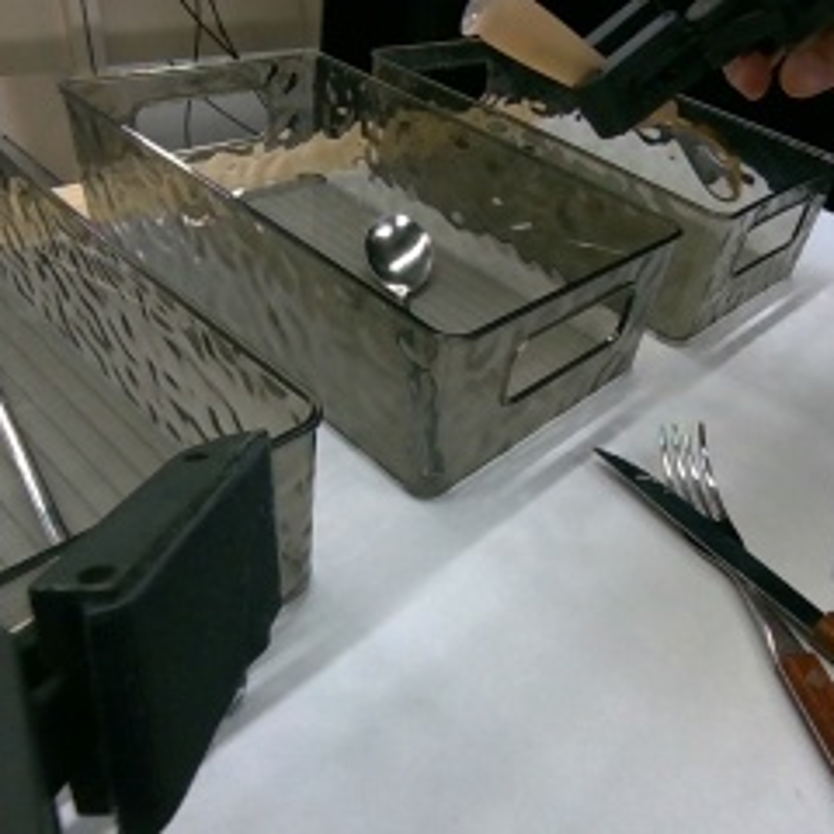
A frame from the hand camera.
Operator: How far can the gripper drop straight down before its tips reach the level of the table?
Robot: About 13.5 cm
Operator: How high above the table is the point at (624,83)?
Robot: About 14.4 cm
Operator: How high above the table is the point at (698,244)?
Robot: About 5.8 cm
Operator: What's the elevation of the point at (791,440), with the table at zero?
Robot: About 0.0 cm
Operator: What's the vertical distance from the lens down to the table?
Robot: About 21.2 cm
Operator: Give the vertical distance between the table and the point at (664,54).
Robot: About 15.5 cm
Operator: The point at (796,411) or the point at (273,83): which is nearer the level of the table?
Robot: The point at (796,411)
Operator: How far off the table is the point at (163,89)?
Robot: About 6.7 cm
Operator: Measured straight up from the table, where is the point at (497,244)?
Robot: About 2.0 cm
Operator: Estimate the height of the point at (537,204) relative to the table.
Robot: About 5.4 cm
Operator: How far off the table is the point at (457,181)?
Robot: About 4.2 cm
